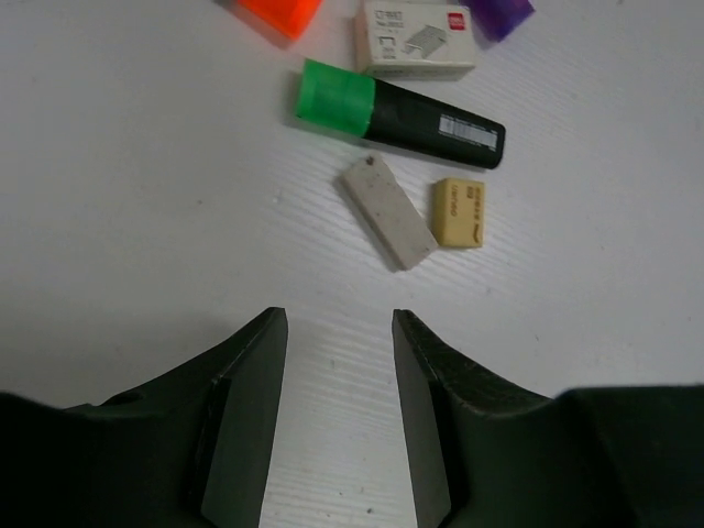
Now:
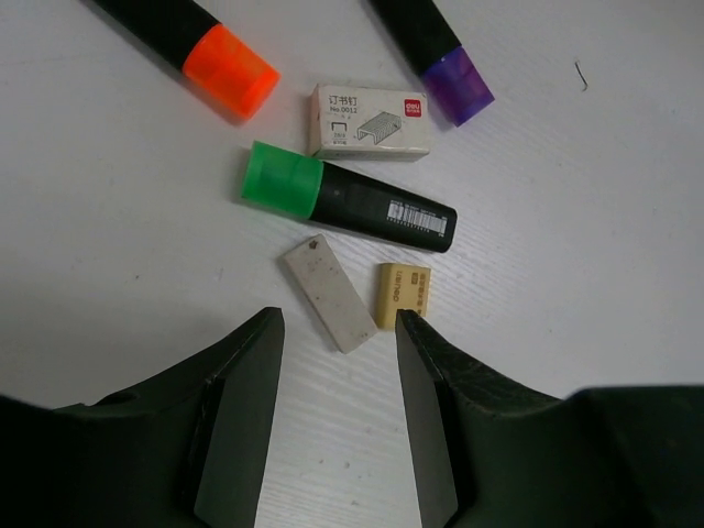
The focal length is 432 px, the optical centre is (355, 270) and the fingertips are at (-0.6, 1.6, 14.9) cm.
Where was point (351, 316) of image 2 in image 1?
[411, 231]
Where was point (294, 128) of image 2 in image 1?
[340, 49]
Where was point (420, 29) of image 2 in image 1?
out of view
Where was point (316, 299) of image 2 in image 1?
[376, 216]
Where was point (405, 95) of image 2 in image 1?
[448, 8]
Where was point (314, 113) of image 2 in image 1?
[360, 32]
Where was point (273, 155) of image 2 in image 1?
[325, 74]
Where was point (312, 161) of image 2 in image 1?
[363, 78]
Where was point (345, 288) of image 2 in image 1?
[403, 203]
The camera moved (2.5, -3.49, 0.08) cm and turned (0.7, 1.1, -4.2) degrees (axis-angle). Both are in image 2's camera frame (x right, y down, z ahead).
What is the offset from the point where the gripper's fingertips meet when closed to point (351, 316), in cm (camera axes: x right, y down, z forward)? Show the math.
Same point in image 1: (411, 231)
Lens distortion: small
Corrected for the turn = (411, 231) rotated by (-0.7, -1.1, 4.2) degrees = (405, 240)
Shift in y = 240 − 316 = -76 px
Pixels from centre = 240 − 270 = -30 px
Depth = (focal length × move down − pixels from centre × move ahead) ÷ shift = (432 × (-3.49) − (-30) × 0.08) ÷ (-76) = (-1507.68 − (-2.4)) ÷ (-76) = -1505.28 ÷ (-76) = 19.8 cm
Right of the camera = (x − centre x) × depth ÷ focal length = (351 − 355) × 19.8 ÷ 432 = -0.2 cm
Down from the camera = (y − centre y) × depth ÷ focal length = (316 − 270) × 19.8 ÷ 432 = 2.1 cm
Offset = (right, down, depth) − fingertips = (-0.2, 2.1, 19.8) − (-0.6, 1.6, 14.9) = (0.4, 0.5, 4.9) cm
Is that point where the fingertips would close? no
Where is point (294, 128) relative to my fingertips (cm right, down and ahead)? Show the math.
Same point in image 1: (340, 49)
Lens distortion: small
Corrected for the turn = (340, 49) rotated by (-0.7, -1.1, 4.2) degrees = (348, 55)
Shift in y = 55 − 128 = -73 px
Pixels from centre = 55 − 270 = -215 px
Depth = (focal length × move down − pixels from centre × move ahead) ÷ shift = (432 × (-3.49) − (-215) × 0.08) ÷ (-73) = (-1507.68 − (-17.2)) ÷ (-73) = -1490.48 ÷ (-73) = 20.4 cm
Right of the camera = (x − centre x) × depth ÷ focal length = (294 − 355) × 20.4 ÷ 432 = -2.9 cm
Down from the camera = (y − centre y) × depth ÷ focal length = (128 − 270) × 20.4 ÷ 432 = -6.7 cm
Offset = (right, down, depth) − fingertips = (-2.9, -6.7, 20.4) − (-0.6, 1.6, 14.9) = (-2.3, -8.3, 5.5) cm
Is that point where the fingertips would close? no
